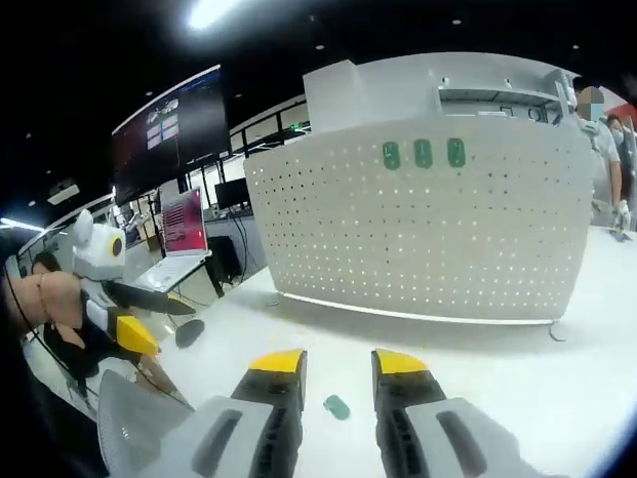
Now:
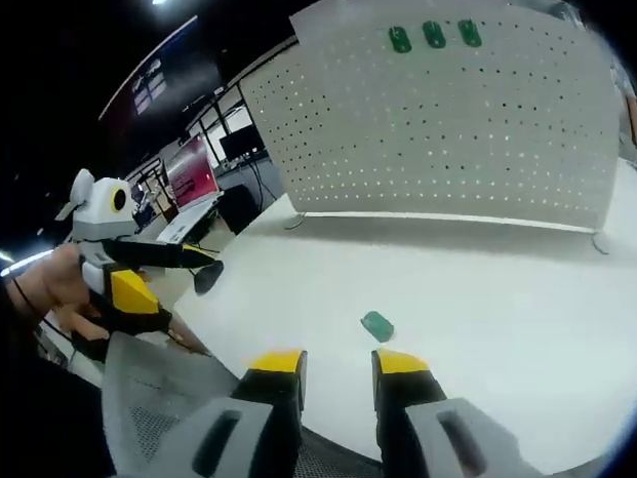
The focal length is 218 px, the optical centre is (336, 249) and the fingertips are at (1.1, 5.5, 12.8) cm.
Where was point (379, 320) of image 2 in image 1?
[338, 403]
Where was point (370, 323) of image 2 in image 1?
[331, 405]
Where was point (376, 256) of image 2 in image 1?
[344, 346]
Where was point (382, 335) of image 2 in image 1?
[341, 415]
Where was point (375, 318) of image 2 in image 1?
[336, 401]
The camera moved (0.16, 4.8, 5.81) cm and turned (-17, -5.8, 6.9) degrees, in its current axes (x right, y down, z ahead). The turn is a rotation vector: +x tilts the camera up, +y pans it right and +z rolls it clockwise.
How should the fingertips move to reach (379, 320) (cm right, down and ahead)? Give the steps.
Match in image 1: (338, 403)
Lens distortion: too large to triangulate
Depth ≈ 24.3 cm
Right of the camera ≈ 5.0 cm
Down from the camera ≈ 8.4 cm
From the fingertips = (right, down, depth) - fingertips = (5.0, 8.4, 24.3) - (1.1, 5.5, 12.8) = (3.9, 2.9, 11.5) cm
Is that point where the fingertips would close? no
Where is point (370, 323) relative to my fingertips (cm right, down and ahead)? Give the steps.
Match in image 1: (331, 405)
Lens distortion: too large to triangulate
Depth ≈ 24.6 cm
Right of the camera ≈ 4.1 cm
Down from the camera ≈ 8.9 cm
From the fingertips = (right, down, depth) - fingertips = (4.1, 8.9, 24.6) - (1.1, 5.5, 12.8) = (3.0, 3.4, 11.8) cm
Is that point where the fingertips would close? no
